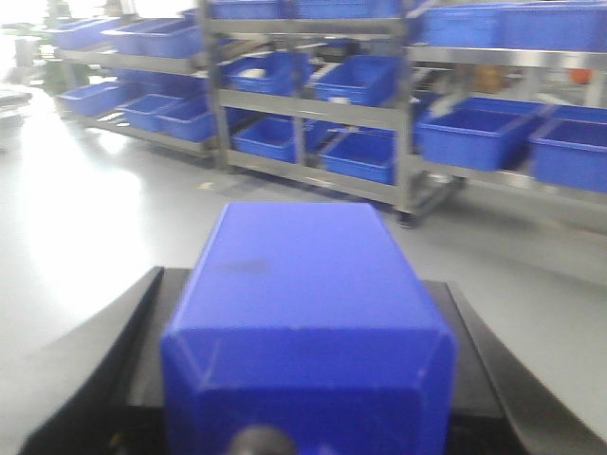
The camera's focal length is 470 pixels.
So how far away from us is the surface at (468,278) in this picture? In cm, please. 191.7 cm.
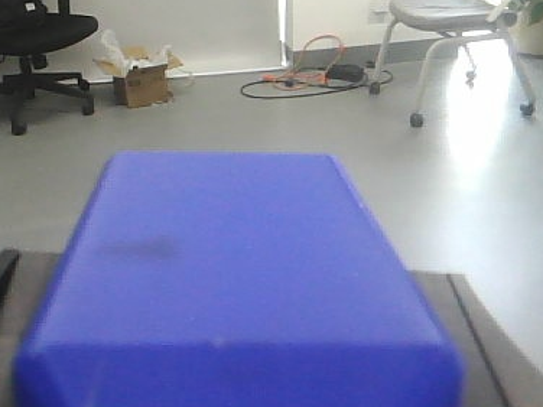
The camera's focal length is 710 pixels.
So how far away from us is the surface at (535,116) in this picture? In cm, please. 298.1 cm.
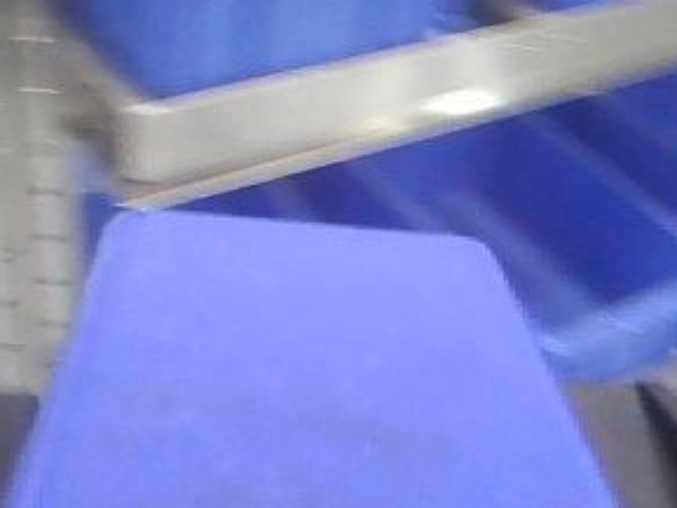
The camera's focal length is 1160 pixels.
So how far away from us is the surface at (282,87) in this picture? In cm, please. 103.0 cm.
